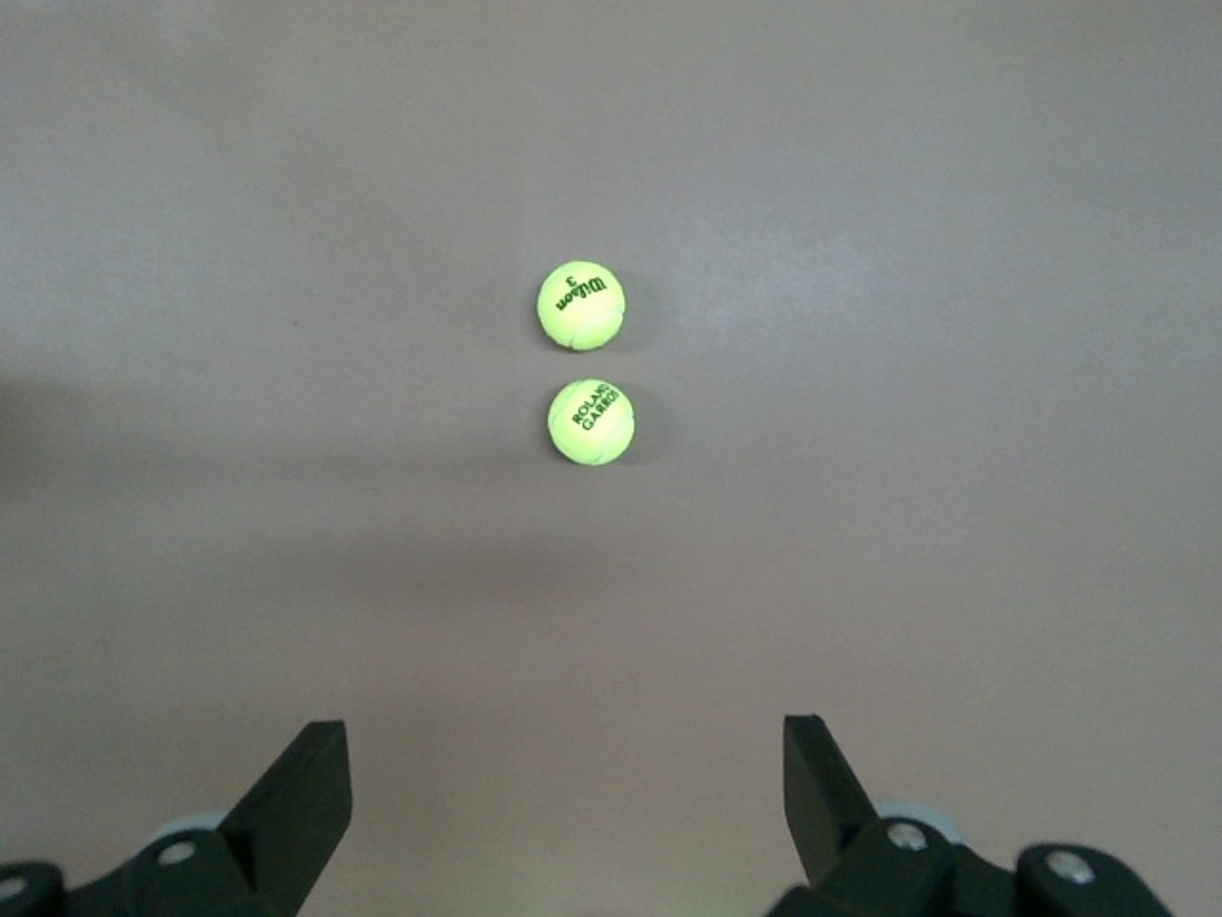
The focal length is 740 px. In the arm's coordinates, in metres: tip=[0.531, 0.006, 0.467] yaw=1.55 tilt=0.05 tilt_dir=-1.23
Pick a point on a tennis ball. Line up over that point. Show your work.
Tennis ball: pixel (579, 295)
Spot straight below the gripper: (621, 457)
Offset right in the image: about -0.029 m
Offset up in the image: about 0.131 m
Image right, in the arm's axes = (cos(yaw), sin(yaw)) = (cos(1.55), sin(1.55)) = (0.021, 1.000)
Image up, in the arm's axes = (-sin(yaw), cos(yaw)) = (-1.000, 0.021)
Move = offset right * image right + offset up * image up = -0.029 * (0.021, 1.000) + 0.131 * (-1.000, 0.021) = (-0.132, -0.026) m
Goal = tip + move = (0.531, 0.006) + (-0.132, -0.026) = (0.399, -0.020) m
Length of the move = sqrt((-0.132)^2 + (-0.026)^2) = 0.135 m
Lined up before moving (within 0.02 m)? 0.135 >= 0.02, so no
